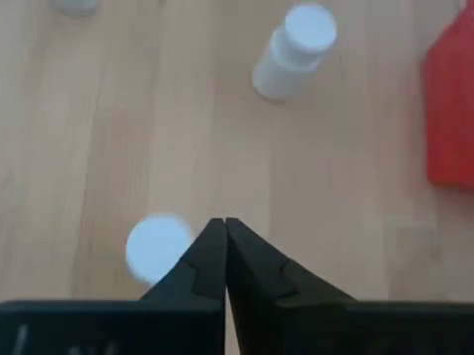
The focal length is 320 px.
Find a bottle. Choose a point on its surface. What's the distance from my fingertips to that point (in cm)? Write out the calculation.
Where the fingertips would meet: at (221, 231), depth ≈ 10.9 cm
Bottle: at (303, 37), depth ≈ 20.4 cm
Ahead = object depth - fingertip depth = 20.4 - 10.9 = 9.5 cm
Right of the fingertips ≈ 6.3 cm
Down from the fingertips ≈ -10.9 cm
Distance = √(ahead² + right² + down²) = √(9.5² + 6.3² + (-10.9)²) = 15.8 cm
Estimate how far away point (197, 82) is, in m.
0.266
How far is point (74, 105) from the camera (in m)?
0.251
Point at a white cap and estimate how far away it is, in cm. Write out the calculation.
Pixel: (161, 237)
Edges: (131, 271), (180, 218)
Span in the image = √((180 - 131)² + (271 - 218)²) = 72 px
Physical span ≈ 3.7 cm
Depth = focal length × physical span / span in the image = 320 × 3.7 / 72 = 16.4 cm
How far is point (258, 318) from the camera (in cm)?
6.3
